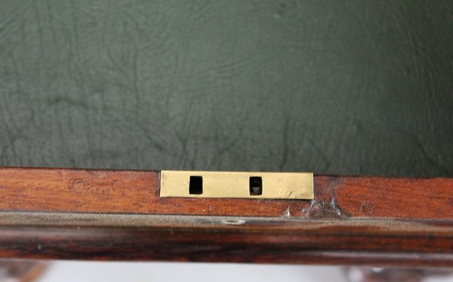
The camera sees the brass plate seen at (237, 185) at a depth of 33.1 centimetres.
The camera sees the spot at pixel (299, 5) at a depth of 34.8 centimetres.
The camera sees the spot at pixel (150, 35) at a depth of 34.5 centimetres.
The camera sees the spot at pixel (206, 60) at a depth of 34.3 centimetres.
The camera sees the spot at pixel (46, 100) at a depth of 33.7 centimetres.
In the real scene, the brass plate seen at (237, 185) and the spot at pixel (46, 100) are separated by 8.7 centimetres, point to point.
